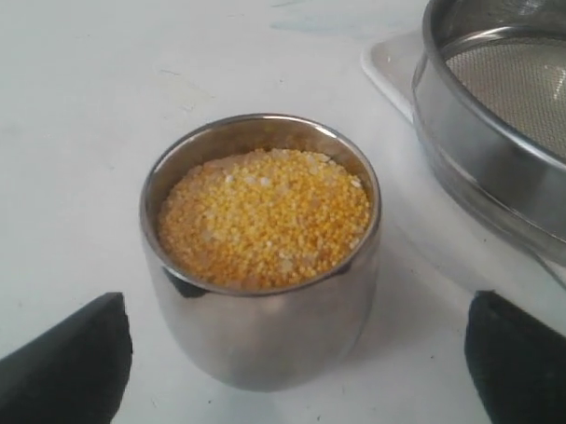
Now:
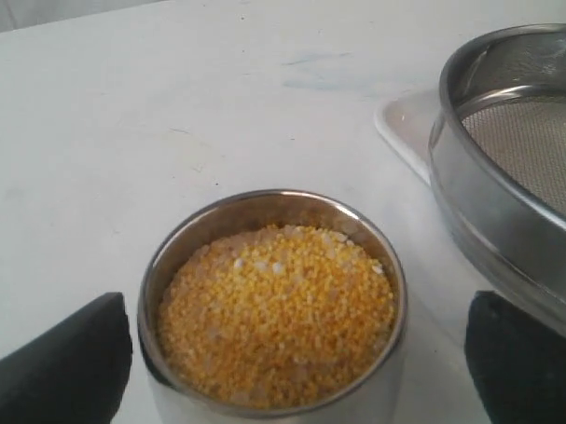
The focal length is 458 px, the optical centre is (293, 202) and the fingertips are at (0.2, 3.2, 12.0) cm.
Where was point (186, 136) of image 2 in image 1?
[176, 77]
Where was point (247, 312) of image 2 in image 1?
[238, 217]
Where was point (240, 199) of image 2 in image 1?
[228, 123]
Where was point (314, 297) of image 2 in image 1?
[298, 204]
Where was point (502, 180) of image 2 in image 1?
[480, 112]
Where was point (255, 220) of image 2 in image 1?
[245, 145]
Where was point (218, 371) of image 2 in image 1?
[213, 265]
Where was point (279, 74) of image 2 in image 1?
[267, 15]
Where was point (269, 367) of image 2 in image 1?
[258, 261]
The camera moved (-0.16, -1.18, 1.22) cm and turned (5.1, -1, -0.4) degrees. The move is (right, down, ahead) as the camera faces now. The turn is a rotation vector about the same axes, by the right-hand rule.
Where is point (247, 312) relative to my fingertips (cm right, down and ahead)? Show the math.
Match in image 1: (238, 217)
Lens distortion: small
Without the rotation = (238, 217) rotated by (-5.1, 1, 0.4) degrees = (246, 258)
Parallax in y = 258 − 312 = -54 px
Pixels from centre = 258 − 202 = 56 px
Depth = (focal length × move down − pixels from centre × move ahead) ÷ parallax = (458 × (-1.18) − 56 × 1.22) ÷ (-54) = (-540.44 − 68.32) ÷ (-54) = -608.76 ÷ (-54) = 11.3 cm
Right of the camera = (x − centre x) × depth ÷ focal length = (247 − 293) × 11.3 ÷ 458 = -1.1 cm
Down from the camera = (y − centre y) × depth ÷ focal length = (312 − 202) × 11.3 ÷ 458 = 2.7 cm
From the fingertips = (right, down, depth) − fingertips = (-1.1, 2.7, 11.3) − (0.2, 3.2, 12.0) = (-1.3, -0.5, -0.7) cm
Between the fingers? yes
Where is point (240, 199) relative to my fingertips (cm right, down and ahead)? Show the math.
Match in image 1: (228, 123)
Lens distortion: small
Without the rotation = (228, 123) rotated by (-5.1, 1, 0.4) degrees = (237, 164)
Parallax in y = 164 − 199 = -35 px
Pixels from centre = 164 − 202 = -38 px
Depth = (focal length × move down − pixels from centre × move ahead) ÷ parallax = (458 × (-1.18) − (-38) × 1.22) ÷ (-35) = (-540.44 − (-46.36)) ÷ (-35) = -494.08 ÷ (-35) = 14.1 cm
Right of the camera = (x − centre x) × depth ÷ focal length = (240 − 293) × 14.1 ÷ 458 = -1.6 cm
Down from the camera = (y − centre y) × depth ÷ focal length = (199 − 202) × 14.1 ÷ 458 = -0.1 cm
From the fingertips = (right, down, depth) − fingertips = (-1.6, -0.1, 14.1) − (0.2, 3.2, 12.0) = (-1.8, -3.3, 2.1) cm
Between the fingers? no
